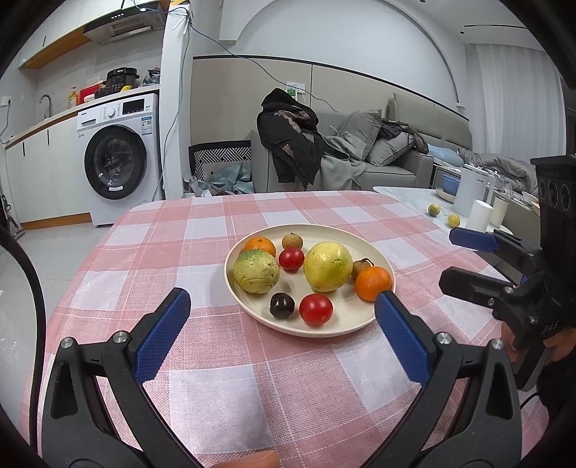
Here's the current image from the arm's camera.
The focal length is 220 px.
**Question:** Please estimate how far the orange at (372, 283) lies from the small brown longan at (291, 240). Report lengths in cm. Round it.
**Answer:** About 12 cm, straight-line.

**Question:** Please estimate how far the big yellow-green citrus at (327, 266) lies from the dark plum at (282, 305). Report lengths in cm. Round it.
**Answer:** About 6 cm, straight-line.

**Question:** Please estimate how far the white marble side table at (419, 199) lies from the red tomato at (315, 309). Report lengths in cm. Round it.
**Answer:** About 91 cm, straight-line.

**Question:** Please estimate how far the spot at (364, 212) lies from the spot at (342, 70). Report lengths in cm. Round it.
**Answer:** About 197 cm, straight-line.

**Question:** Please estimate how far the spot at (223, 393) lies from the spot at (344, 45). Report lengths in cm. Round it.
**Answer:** About 251 cm, straight-line.

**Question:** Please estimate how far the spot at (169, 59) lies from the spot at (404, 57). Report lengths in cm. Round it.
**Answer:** About 247 cm, straight-line.

